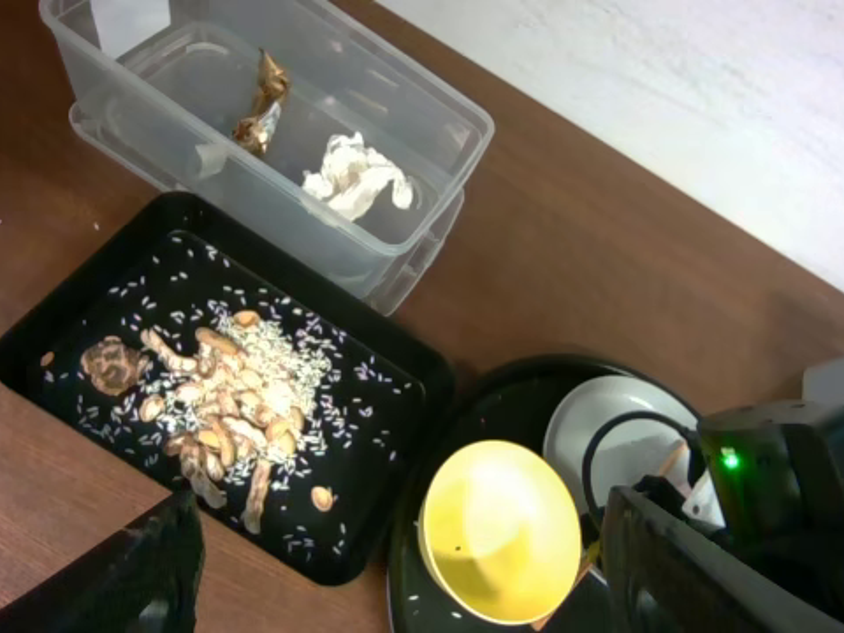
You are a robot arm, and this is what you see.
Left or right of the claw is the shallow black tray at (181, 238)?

left

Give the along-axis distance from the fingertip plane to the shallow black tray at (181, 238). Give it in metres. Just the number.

0.369

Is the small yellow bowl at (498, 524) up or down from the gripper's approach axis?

down

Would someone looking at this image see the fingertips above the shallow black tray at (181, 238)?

no

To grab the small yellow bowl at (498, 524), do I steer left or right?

right

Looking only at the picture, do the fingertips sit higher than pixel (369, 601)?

yes

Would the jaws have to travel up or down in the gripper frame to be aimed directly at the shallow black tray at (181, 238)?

down

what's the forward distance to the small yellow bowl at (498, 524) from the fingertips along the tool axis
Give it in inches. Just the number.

9.8

